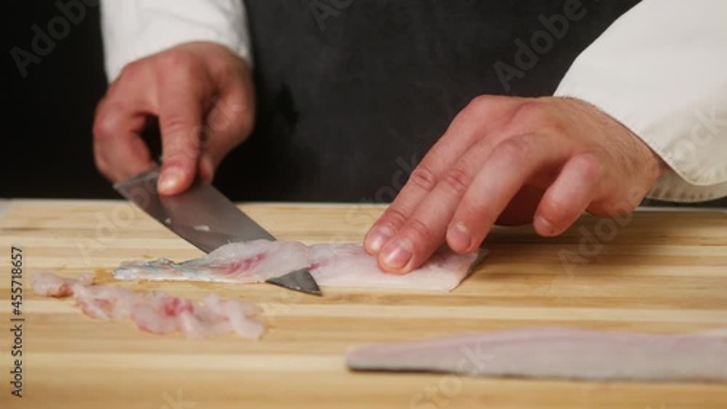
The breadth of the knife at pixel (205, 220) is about 3 cm.
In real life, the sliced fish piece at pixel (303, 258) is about 18 cm long.
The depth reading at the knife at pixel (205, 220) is 88 cm.
